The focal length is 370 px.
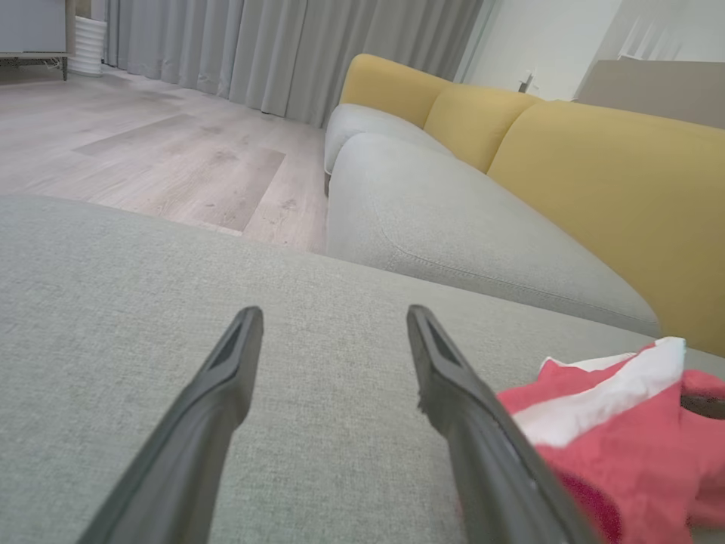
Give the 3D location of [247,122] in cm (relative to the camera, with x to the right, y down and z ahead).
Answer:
(-85.1, -110.8, 270.2)

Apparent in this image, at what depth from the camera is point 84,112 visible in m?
1.752

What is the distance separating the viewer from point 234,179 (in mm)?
1568

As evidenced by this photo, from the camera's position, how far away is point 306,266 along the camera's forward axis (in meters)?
0.342

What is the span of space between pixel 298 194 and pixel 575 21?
1.571 metres

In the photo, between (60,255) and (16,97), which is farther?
(16,97)

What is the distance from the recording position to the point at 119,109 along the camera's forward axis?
198.6 centimetres

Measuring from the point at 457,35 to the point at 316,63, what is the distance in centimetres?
122.1

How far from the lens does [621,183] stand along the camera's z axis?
925 mm

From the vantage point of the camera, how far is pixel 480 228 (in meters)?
0.681

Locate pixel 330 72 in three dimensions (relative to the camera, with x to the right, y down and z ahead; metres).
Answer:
(-0.286, -1.751, 3.287)

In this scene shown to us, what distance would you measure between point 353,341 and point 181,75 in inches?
148.59

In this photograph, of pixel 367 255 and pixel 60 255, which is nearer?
pixel 60 255

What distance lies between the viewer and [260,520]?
134 millimetres

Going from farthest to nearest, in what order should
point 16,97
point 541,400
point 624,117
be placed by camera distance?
1. point 16,97
2. point 624,117
3. point 541,400

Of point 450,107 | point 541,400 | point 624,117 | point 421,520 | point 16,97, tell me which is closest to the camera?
point 421,520

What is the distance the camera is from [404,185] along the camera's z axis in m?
0.809

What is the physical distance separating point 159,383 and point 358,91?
2756mm

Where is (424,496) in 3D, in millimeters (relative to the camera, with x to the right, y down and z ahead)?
(28, 103, 166)

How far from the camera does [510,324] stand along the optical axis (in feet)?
1.162

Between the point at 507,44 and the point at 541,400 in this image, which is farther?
the point at 507,44

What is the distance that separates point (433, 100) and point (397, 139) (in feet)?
4.434

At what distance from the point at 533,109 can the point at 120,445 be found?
1654 millimetres
